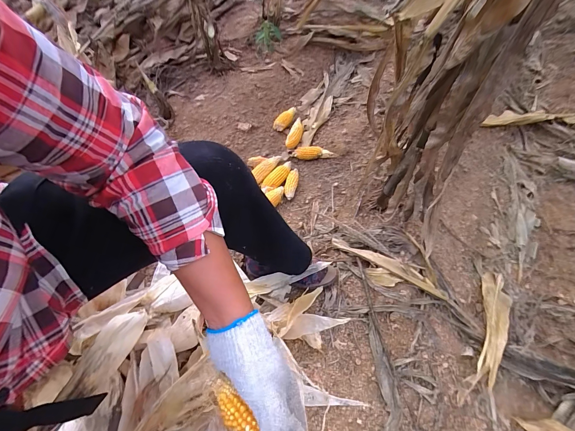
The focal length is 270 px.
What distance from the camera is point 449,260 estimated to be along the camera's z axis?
2.689 ft

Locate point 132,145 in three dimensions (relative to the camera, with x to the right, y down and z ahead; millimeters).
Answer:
(-141, -64, 249)

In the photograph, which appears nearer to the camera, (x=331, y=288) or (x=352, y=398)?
(x=352, y=398)

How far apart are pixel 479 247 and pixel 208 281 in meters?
0.906

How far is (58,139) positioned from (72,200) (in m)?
0.170

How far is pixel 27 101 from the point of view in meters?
0.178

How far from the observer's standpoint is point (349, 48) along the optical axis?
1.321m

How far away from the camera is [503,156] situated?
105.4 cm

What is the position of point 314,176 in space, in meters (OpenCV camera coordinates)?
(0.093, -0.135, 0.942)

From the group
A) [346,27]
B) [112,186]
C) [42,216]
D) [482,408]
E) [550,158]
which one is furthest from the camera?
[346,27]

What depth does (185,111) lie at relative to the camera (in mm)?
954

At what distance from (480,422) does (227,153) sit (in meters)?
0.829

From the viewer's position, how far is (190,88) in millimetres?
1044

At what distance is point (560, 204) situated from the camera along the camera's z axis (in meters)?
0.941

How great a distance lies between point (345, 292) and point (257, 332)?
1.598ft

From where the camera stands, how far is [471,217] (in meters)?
0.895

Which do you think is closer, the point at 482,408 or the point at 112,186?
the point at 112,186

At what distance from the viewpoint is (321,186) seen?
35.40 inches

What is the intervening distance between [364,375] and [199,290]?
52.1cm

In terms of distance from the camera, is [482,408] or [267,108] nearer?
[482,408]

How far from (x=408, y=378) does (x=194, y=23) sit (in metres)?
1.290

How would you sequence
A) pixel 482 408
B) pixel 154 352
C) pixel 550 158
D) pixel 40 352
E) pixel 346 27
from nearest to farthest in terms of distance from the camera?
1. pixel 40 352
2. pixel 154 352
3. pixel 482 408
4. pixel 550 158
5. pixel 346 27

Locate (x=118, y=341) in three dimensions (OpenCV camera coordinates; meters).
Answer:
(-0.317, 0.237, 0.513)
